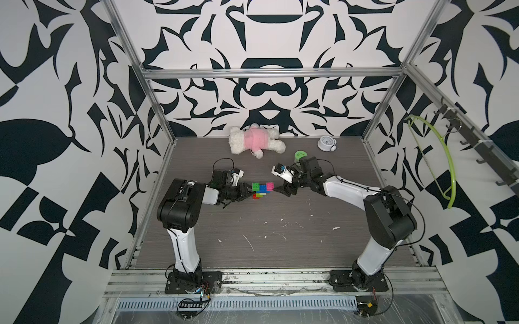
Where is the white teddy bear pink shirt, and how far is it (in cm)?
(256, 138), 109.5 cm
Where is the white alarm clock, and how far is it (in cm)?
(326, 143), 116.0 cm
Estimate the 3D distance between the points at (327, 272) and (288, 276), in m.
0.152
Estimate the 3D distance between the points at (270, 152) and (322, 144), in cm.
29.7
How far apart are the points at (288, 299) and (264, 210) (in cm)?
34.4
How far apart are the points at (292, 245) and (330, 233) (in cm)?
17.5
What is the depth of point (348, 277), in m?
0.759
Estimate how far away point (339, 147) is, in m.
1.162
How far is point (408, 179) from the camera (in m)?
0.943
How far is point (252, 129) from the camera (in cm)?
114.9
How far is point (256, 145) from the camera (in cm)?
110.4
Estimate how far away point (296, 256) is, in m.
0.817
